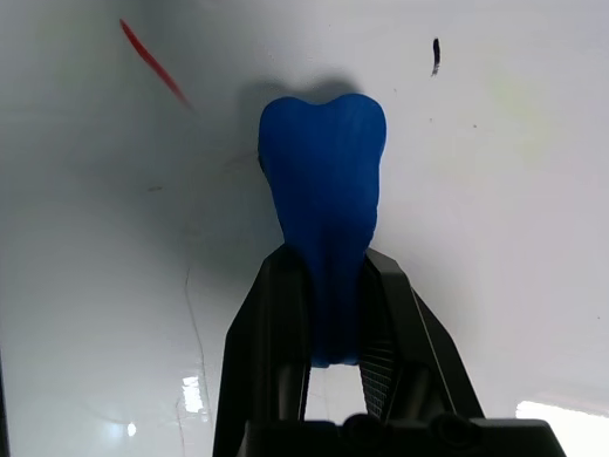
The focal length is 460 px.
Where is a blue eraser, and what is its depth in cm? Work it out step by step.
Pixel: (321, 151)
Endpoints: (322, 104), (322, 366)
Size in the image = 366 - 104 = 262 px
Actual size: about 6.7 cm
Distance = focal length * actual size / size in the image = 460 * 6.7 / 262 = 11.8 cm
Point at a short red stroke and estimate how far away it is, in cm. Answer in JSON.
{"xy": [134, 40], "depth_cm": 14.5}
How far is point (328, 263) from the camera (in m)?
0.116
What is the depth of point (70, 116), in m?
0.147
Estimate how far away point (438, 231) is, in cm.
15.6
